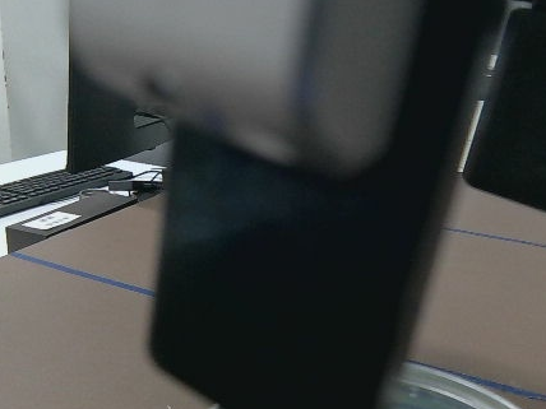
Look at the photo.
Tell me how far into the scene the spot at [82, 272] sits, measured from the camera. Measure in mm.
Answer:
692 millimeters
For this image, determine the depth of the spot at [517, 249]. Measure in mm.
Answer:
827 millimeters
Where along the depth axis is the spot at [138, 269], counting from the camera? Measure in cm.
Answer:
70.6 centimeters
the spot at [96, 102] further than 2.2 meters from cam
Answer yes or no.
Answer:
no
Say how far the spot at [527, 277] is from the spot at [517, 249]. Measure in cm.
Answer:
10.4 centimeters
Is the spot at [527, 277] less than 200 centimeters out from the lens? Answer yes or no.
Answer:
yes
